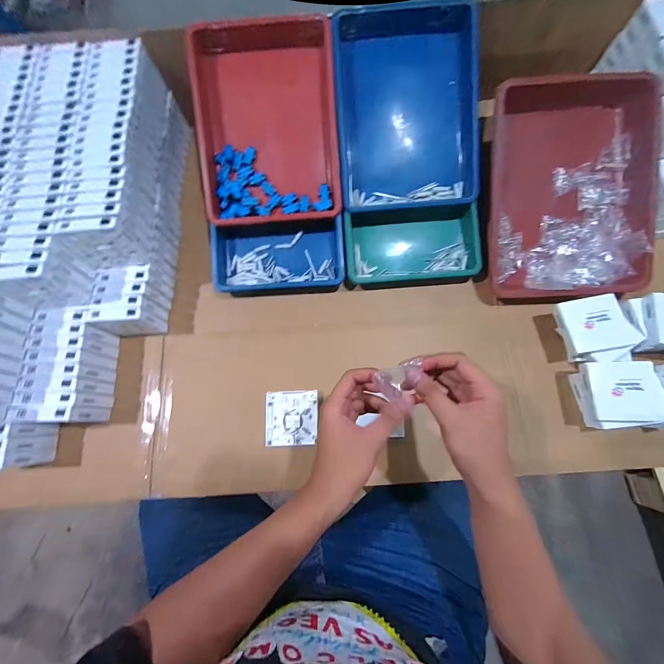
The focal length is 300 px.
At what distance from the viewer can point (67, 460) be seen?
1.602ft

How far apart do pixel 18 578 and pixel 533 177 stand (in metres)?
1.904

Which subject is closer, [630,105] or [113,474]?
[113,474]

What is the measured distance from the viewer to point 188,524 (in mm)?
462

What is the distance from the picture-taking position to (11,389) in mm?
436

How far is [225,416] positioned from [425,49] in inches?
28.37

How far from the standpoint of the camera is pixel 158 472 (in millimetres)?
487

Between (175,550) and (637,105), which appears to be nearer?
(175,550)

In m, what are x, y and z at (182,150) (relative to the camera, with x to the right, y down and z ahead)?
(-0.321, -0.388, 0.641)

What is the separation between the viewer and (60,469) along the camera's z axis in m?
0.479

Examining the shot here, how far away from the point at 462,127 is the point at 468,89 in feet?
0.177

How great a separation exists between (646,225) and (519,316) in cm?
24.6

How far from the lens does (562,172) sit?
1.749 ft

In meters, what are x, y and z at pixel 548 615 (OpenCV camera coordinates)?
(0.199, 0.263, 0.282)

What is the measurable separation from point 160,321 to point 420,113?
0.603 metres

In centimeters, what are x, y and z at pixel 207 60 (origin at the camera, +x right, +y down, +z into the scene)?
(-21.3, -46.3, 51.0)

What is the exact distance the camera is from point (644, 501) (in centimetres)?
108.3

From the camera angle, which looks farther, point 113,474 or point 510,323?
point 510,323

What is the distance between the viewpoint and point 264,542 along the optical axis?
307 mm

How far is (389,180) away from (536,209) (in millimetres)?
270

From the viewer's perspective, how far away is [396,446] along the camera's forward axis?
49.4cm
